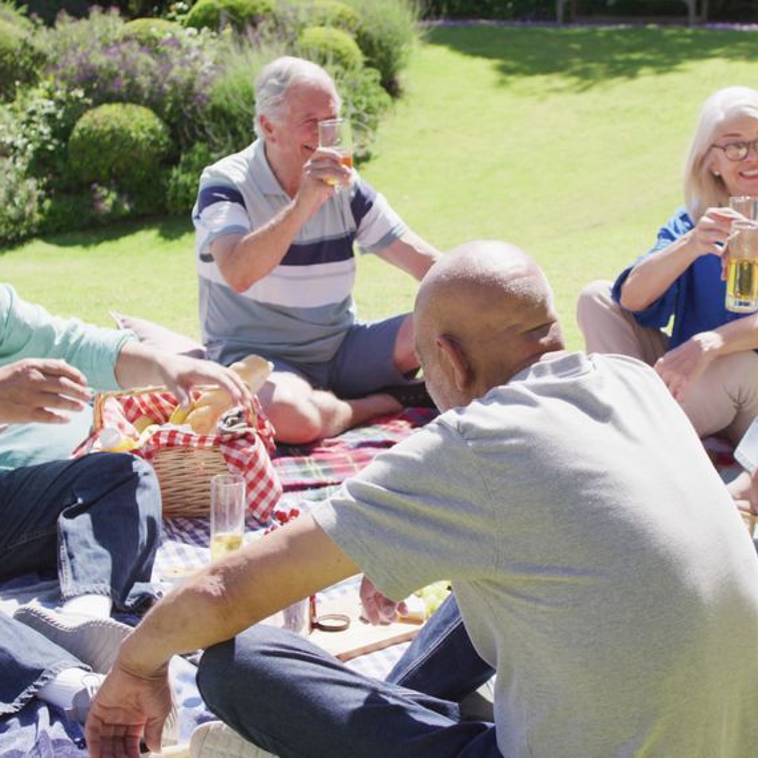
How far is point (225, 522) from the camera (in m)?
4.160
